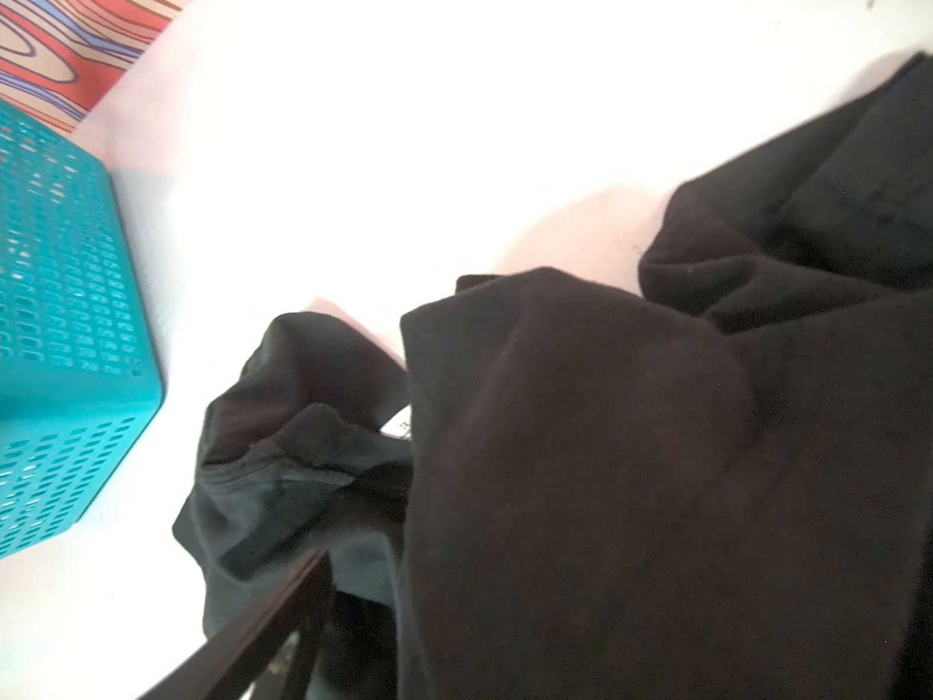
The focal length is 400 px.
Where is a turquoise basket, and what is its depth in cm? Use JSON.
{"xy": [64, 377], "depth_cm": 25.6}
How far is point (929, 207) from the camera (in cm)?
10.1
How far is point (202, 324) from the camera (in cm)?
29.4
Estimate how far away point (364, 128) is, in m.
0.23
